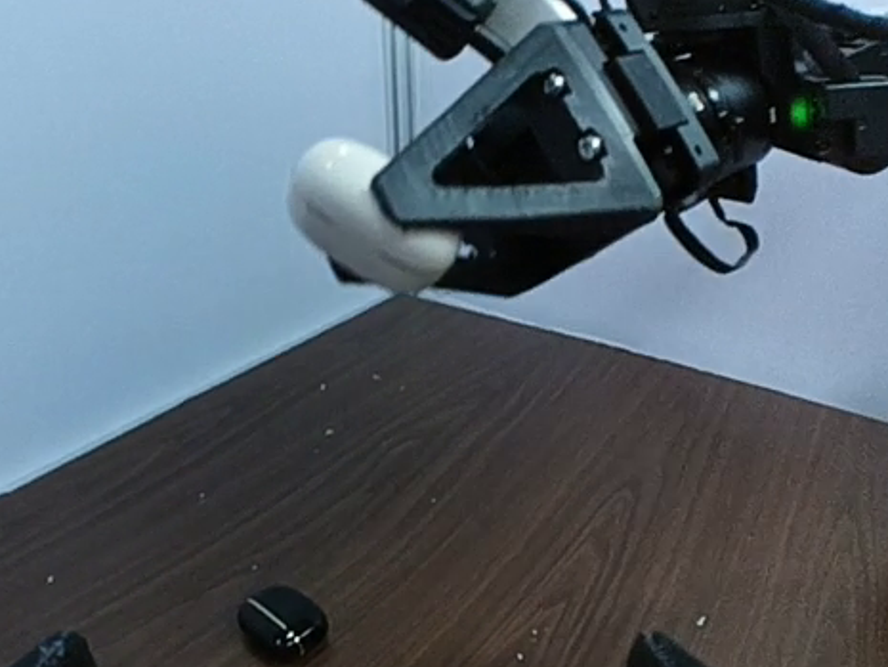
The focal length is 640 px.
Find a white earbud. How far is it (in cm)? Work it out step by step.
Position in the image: (338, 215)
Endpoints: (304, 154), (432, 282)
Size in the image = √((432 − 304)² + (282 − 154)²) = 181 px
Physical size ≈ 5.3 cm
Depth = focal length × physical size / size in the image = 640 × 5.3 / 181 = 18.7 cm
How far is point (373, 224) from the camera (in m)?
0.174
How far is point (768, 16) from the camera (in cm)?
19.9
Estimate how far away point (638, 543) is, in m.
0.422
